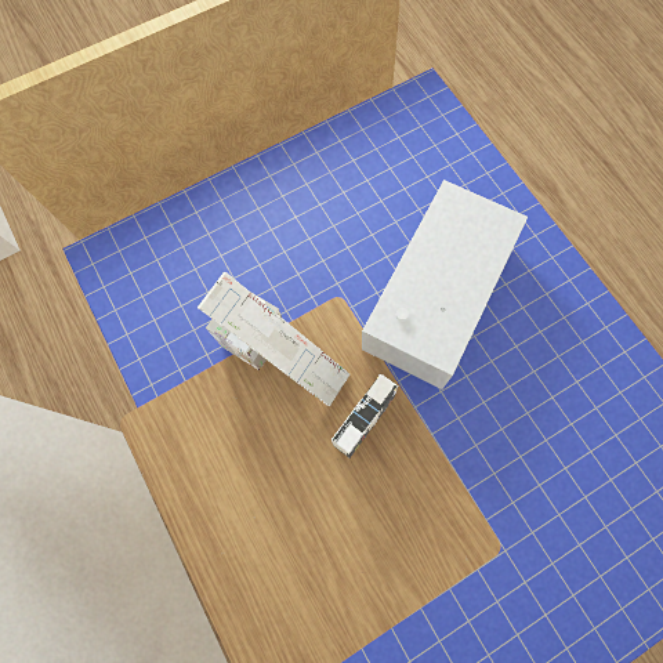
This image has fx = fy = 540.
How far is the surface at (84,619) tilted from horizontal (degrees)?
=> 90 deg
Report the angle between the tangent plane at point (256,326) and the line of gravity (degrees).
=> 50 deg
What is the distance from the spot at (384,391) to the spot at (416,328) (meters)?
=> 0.079 meters
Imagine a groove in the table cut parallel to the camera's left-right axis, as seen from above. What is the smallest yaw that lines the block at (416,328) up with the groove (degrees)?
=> 62 deg
